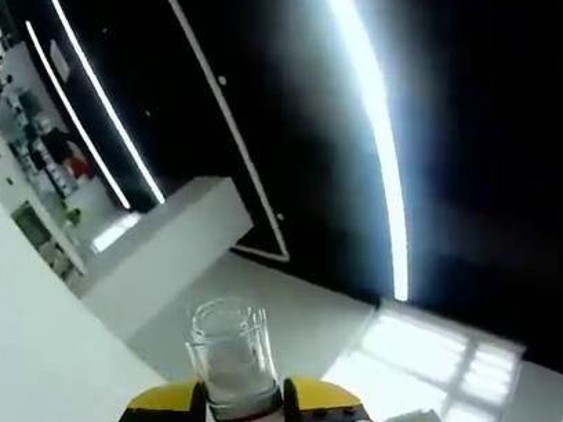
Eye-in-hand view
> hey which is further back, the spot at pixel <342, 357> or the spot at pixel <440, 207>
spot at pixel <342, 357>
> am i right that the spot at pixel <405, 262> is further from camera than the spot at pixel <144, 159>
Yes or no?
no
> What's the as-the-crow-flies distance from the spot at pixel <342, 357> to the spot at pixel <405, 262> (meters)? Number only.
1.13
> If I'm looking through this camera, how far away is the spot at pixel <61, 98> (meters)? Number only.
3.82
> What depth would a depth sensor at the camera report for the spot at pixel <188, 35> (meters)? Number only.
2.49
> Please give distance of the spot at pixel <157, 414> from the spot at pixel <188, 35>. I need it in meters. Number only.
3.18
